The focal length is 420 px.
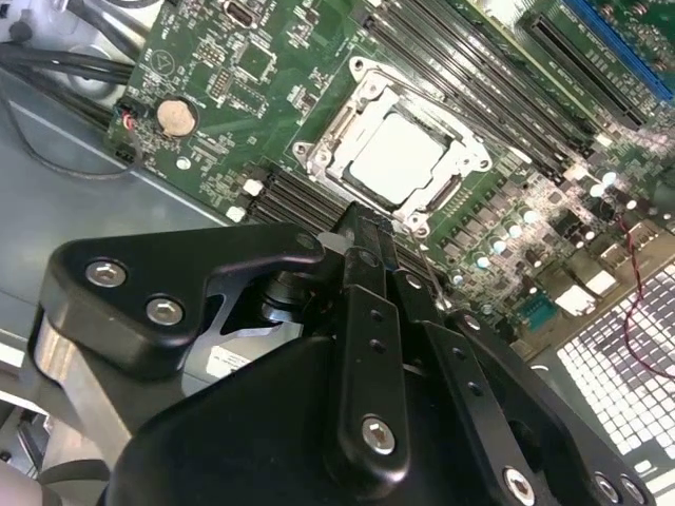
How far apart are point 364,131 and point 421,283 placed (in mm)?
130

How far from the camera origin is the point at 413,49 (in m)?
0.217

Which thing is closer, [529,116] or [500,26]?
[500,26]

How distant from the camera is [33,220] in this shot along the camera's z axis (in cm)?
21.3

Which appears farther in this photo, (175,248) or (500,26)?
(500,26)

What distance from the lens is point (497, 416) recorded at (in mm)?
80

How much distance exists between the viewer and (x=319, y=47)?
0.218 metres

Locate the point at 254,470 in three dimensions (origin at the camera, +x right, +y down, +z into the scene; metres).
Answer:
(-0.011, 0.031, 0.058)

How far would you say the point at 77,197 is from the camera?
21.7 cm

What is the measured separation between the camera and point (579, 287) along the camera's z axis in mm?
265

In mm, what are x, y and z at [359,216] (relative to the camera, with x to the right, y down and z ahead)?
(9, -12, 155)

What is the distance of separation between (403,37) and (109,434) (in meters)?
0.216

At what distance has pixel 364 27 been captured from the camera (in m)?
0.212

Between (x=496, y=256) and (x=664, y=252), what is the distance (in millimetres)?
96

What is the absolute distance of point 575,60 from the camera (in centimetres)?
22.1

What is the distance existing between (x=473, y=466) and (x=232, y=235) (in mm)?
70

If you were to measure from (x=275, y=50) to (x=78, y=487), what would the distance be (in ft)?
0.978

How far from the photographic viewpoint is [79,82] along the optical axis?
24.0 centimetres

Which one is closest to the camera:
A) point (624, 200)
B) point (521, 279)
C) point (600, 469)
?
point (600, 469)

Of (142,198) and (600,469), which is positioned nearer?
(600,469)

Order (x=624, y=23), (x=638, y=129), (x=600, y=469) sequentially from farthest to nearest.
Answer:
(x=638, y=129), (x=624, y=23), (x=600, y=469)

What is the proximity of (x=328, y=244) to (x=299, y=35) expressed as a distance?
0.456 feet

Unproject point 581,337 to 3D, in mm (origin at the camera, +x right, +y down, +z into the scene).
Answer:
(161, 58, 271)
